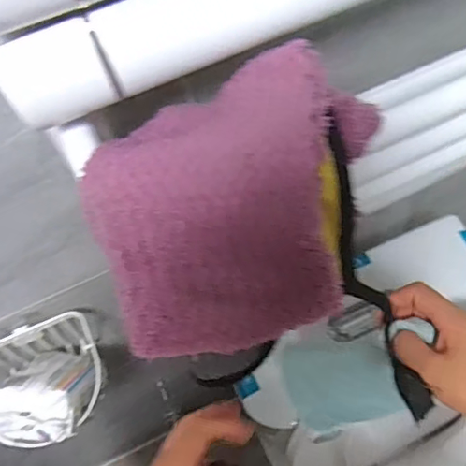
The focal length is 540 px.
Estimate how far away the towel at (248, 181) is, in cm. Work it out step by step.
Opposite edges: (97, 236), (381, 117)
Real size ≈ 15.5 cm
Size in pixels = √((381 − 97)² + (236 − 117)²) = 308 px
Depth = focal length × real size / size in pixels = 540 × 15.5 / 308 = 27.2 cm
